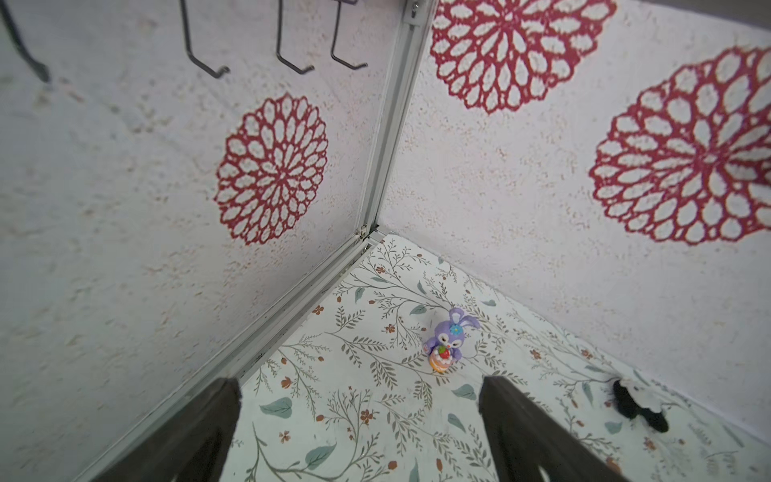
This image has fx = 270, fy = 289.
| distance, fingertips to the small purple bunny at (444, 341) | 259 mm |
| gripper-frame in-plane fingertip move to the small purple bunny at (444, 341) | 95 mm right / 164 mm down |
